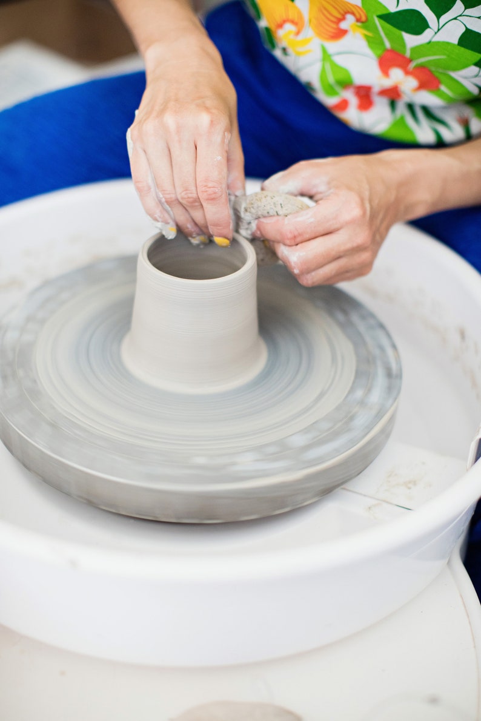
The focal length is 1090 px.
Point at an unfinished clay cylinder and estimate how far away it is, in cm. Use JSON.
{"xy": [195, 317], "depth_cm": 77.5}
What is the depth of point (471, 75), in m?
0.872
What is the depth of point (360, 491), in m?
0.793
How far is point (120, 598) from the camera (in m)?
0.664
